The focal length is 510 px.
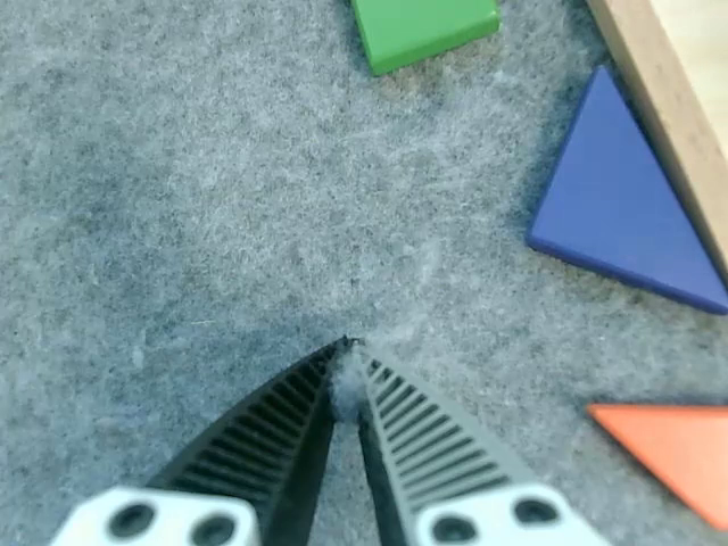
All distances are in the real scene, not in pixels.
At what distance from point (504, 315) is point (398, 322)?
0.087 feet

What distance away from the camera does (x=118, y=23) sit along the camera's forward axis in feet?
0.517

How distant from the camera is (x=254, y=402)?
0.102m

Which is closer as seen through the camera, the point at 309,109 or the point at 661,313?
the point at 661,313

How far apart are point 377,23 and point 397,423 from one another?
0.100 meters

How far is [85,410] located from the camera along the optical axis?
14.6cm

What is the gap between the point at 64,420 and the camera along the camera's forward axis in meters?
0.147

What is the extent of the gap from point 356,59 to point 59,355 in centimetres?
12.0

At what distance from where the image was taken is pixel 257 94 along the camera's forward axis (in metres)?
0.147

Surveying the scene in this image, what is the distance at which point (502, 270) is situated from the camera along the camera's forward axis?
0.426 ft

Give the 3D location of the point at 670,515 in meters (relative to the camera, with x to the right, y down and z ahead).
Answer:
(0.070, 0.055, 0.118)

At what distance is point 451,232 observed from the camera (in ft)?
0.437

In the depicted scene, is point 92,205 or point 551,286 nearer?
point 551,286

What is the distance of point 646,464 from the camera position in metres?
0.113

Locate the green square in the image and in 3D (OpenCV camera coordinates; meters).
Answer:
(421, 30), at (0.014, -0.062, 0.132)

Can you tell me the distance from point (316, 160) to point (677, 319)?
0.098 metres

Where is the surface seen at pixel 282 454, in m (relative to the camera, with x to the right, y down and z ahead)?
(-0.015, 0.032, 0.092)
